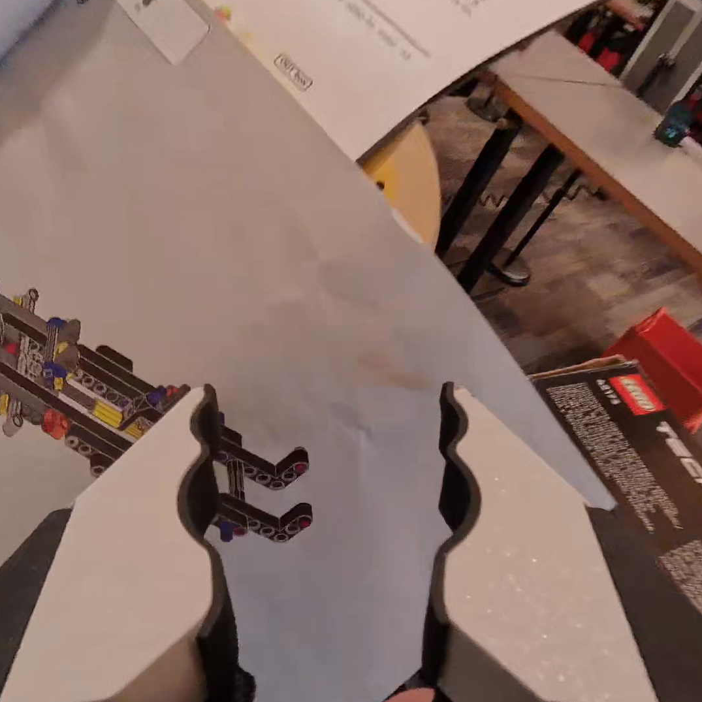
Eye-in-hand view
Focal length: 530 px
measured depth of the spot at pixel [515, 677] = 59 mm.
the spot at pixel [201, 228] camera depth = 168 mm.
the spot at pixel [509, 552] z-depth = 79 mm.
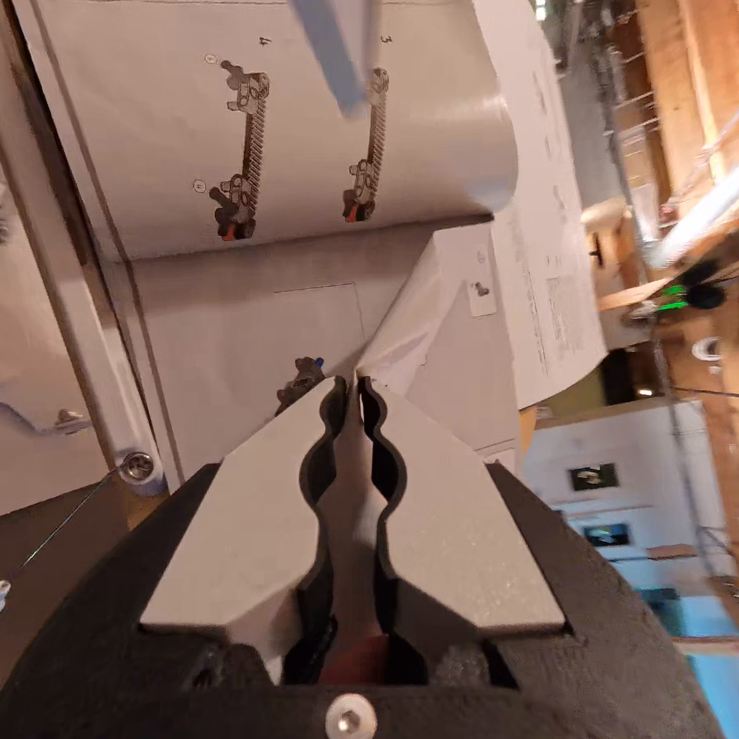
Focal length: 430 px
measured depth of the spot at pixel [389, 307] = 225 mm.
the spot at pixel [395, 328] camera depth = 187 mm.
the spot at pixel [384, 388] z-depth = 123 mm.
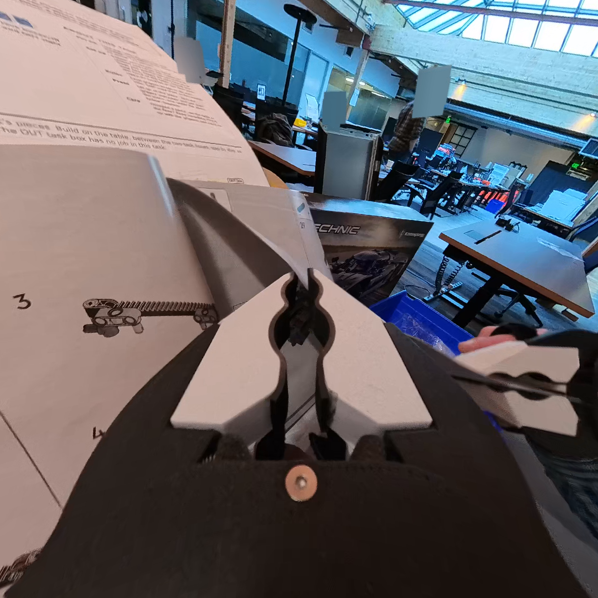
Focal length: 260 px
measured depth of the spot at pixel [519, 325] = 240 mm.
the spot at pixel [153, 292] camera depth = 127 mm.
the spot at pixel [1, 89] z-depth = 133 mm.
